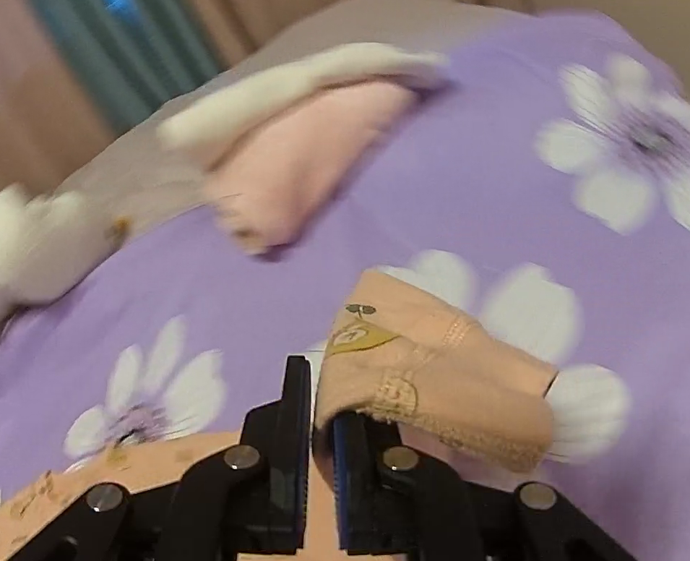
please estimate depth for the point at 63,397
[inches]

18

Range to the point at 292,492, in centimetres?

8

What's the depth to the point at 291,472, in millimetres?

81

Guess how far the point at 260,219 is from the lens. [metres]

0.39

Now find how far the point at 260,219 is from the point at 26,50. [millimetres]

1123

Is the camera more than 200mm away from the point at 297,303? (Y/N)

Y

